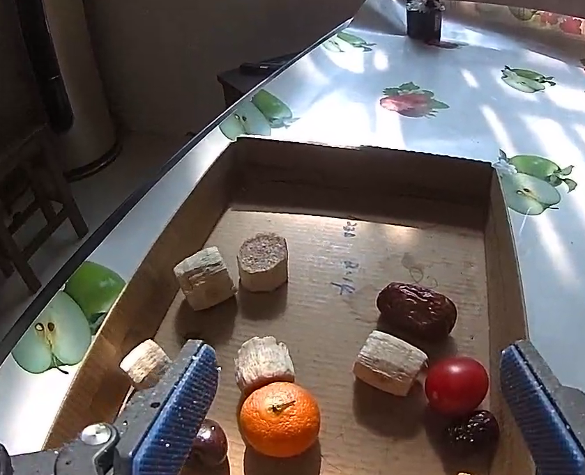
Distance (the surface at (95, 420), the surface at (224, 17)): 1576mm
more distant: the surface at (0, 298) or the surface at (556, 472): the surface at (0, 298)
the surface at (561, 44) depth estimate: 558mm
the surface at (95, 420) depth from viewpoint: 194mm
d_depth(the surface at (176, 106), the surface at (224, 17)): 375mm
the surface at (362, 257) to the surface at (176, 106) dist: 1769mm
